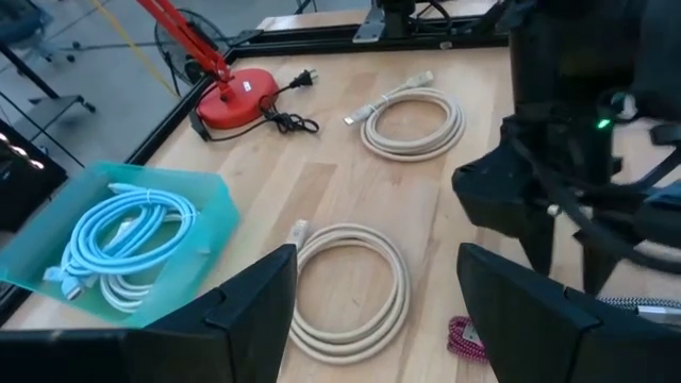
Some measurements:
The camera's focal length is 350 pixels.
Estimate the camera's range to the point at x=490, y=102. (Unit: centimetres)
roughly 48.2 cm

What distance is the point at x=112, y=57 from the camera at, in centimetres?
roughly 347.4 cm

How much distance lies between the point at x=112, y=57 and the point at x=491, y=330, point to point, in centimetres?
roughly 438.8 cm

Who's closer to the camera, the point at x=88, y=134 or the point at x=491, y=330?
the point at x=491, y=330

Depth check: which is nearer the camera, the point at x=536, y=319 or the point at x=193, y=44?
the point at x=536, y=319

